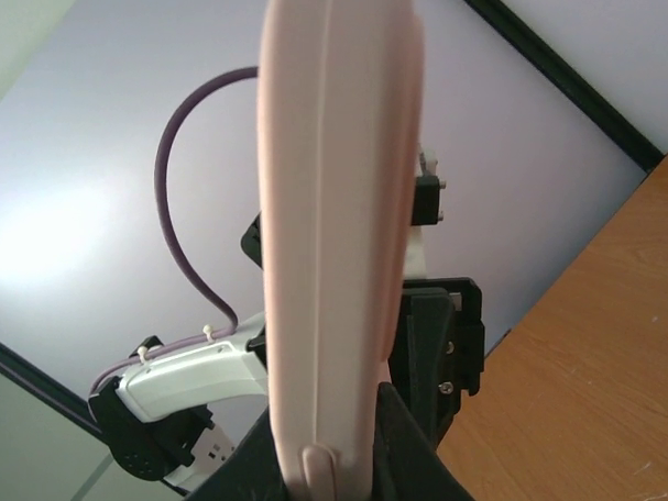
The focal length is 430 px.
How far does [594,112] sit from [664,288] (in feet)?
1.21

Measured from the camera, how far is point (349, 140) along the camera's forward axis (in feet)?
0.15

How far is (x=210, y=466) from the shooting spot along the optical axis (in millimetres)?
472

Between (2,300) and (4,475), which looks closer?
(2,300)

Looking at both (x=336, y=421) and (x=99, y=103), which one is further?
(x=99, y=103)

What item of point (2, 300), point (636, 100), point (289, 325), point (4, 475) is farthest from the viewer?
point (4, 475)

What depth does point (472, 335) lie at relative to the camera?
23.0 cm

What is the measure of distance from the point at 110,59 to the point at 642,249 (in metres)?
0.88

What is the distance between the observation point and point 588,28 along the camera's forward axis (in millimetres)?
632

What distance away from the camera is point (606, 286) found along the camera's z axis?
623 mm

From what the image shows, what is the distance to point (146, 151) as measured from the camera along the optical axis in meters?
0.74

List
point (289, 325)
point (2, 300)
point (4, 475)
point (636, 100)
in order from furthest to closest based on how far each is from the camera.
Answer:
1. point (4, 475)
2. point (2, 300)
3. point (636, 100)
4. point (289, 325)

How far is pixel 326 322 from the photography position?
5.3 cm

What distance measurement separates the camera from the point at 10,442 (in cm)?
84.0

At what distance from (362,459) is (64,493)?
1079 mm

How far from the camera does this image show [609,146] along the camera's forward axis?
2.565ft

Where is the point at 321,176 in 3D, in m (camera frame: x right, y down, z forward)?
(-0.001, -0.008, 0.047)

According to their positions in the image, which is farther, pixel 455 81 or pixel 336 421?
pixel 455 81

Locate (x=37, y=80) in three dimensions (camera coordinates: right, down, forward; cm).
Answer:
(-49.7, -28.5, 71.5)

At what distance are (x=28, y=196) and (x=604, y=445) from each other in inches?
36.32

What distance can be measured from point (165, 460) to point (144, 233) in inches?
16.94

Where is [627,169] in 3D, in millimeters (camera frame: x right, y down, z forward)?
(543, -149, 789)
